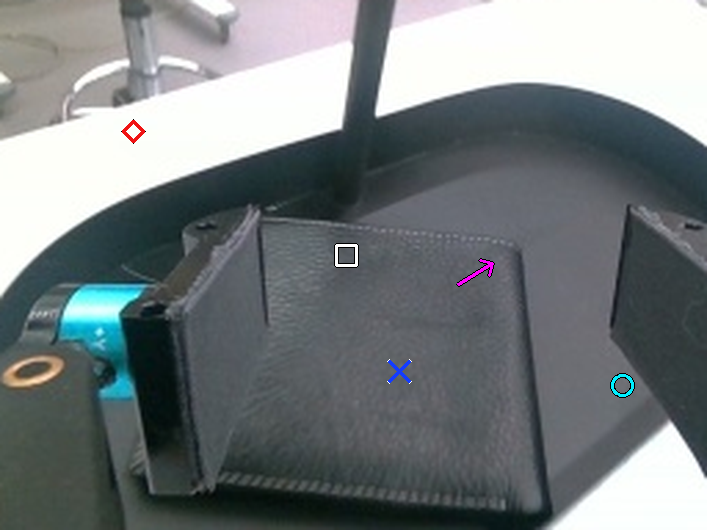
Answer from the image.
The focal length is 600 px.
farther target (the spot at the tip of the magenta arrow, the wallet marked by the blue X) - The spot at the tip of the magenta arrow
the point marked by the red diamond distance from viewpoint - 0.288 m
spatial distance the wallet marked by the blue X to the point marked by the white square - 0.051 m
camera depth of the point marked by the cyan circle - 0.208 m
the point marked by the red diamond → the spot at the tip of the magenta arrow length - 0.180 m
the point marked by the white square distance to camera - 0.225 m
